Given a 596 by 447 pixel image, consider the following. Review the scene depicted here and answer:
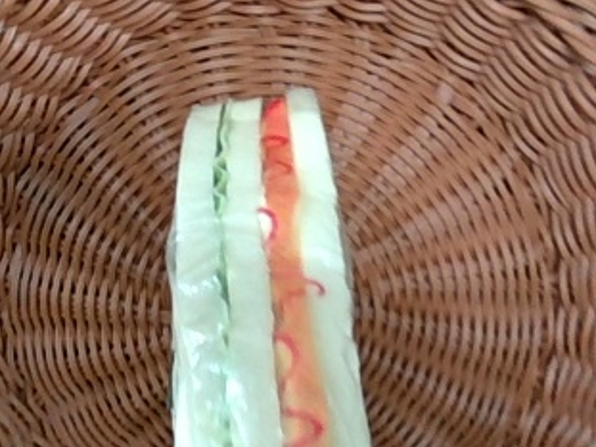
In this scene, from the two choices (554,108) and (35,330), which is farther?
(35,330)

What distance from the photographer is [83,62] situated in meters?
0.279

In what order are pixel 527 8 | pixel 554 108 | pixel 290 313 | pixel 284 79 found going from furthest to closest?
pixel 284 79 → pixel 554 108 → pixel 527 8 → pixel 290 313

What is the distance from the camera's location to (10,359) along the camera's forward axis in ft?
0.981

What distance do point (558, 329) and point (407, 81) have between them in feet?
0.369

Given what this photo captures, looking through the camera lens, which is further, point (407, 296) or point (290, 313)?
point (407, 296)

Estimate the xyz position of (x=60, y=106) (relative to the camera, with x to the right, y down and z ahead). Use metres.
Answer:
(-0.091, -0.045, 0.286)

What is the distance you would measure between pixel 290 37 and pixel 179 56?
0.042 meters

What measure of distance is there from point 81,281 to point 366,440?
0.148m

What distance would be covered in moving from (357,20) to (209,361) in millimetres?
144

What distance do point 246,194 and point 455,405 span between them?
13.0 cm

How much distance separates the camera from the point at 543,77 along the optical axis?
0.834 feet

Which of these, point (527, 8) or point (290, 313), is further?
point (527, 8)

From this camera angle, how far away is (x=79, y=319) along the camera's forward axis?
0.957 ft

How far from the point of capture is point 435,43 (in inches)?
10.64

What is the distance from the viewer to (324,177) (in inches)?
9.47

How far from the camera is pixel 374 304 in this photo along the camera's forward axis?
0.956 ft

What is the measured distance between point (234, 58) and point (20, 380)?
0.508 ft

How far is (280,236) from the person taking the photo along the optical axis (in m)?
0.221

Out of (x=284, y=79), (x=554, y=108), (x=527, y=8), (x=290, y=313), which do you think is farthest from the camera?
(x=284, y=79)

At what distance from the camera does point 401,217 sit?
0.941 ft

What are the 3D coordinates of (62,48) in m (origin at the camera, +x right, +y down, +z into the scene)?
(-0.084, -0.062, 0.268)

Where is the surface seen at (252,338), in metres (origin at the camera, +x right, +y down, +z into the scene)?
(-0.012, 0.031, 0.199)
